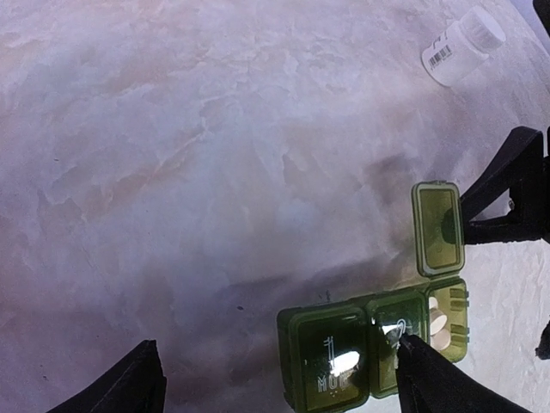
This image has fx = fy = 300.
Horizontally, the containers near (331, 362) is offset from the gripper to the right.
